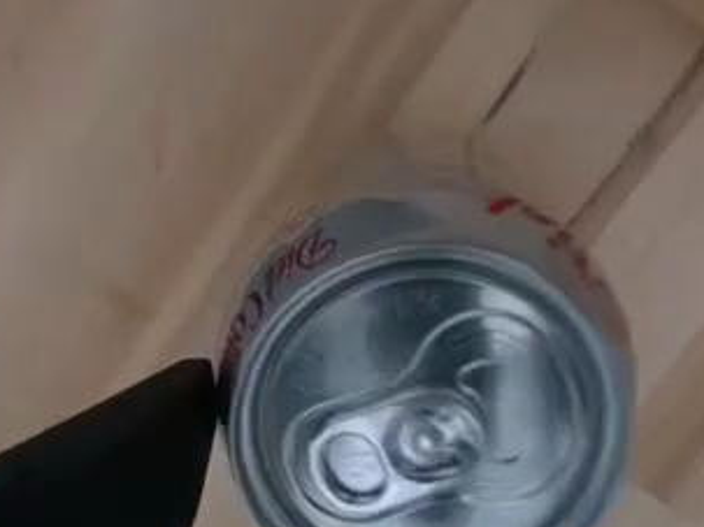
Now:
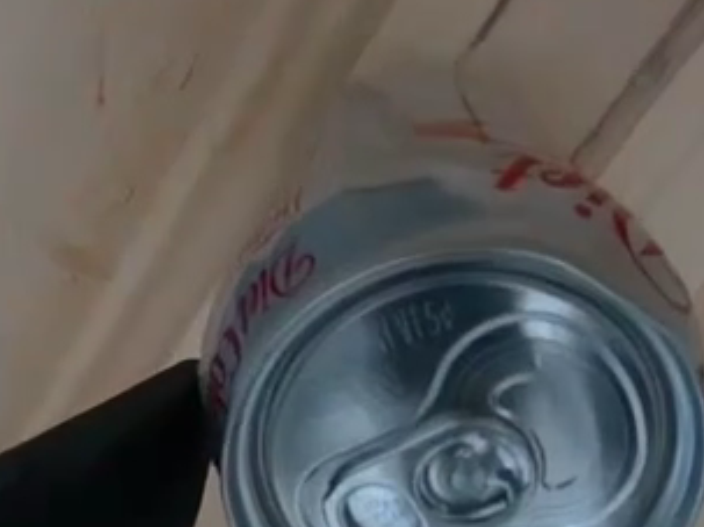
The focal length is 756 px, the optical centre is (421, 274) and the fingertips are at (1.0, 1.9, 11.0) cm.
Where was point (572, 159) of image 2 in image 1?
[571, 222]
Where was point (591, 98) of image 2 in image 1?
[588, 170]
